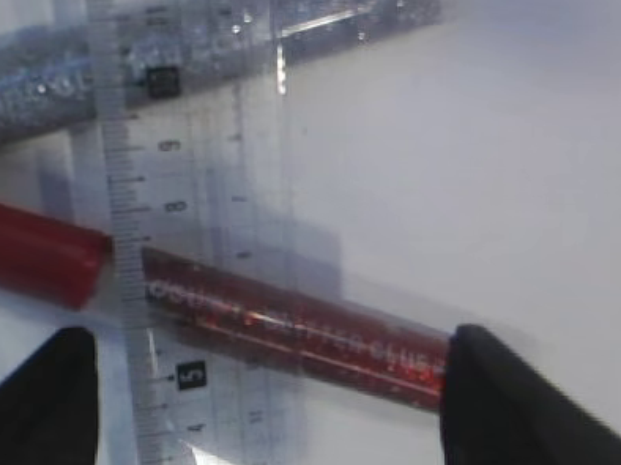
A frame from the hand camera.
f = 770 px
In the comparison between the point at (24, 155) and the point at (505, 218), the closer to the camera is the point at (24, 155).
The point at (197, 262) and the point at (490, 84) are 2.5 in apart.
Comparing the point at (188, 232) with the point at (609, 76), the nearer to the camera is the point at (188, 232).
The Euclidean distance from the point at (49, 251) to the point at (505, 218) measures 3.4 in.
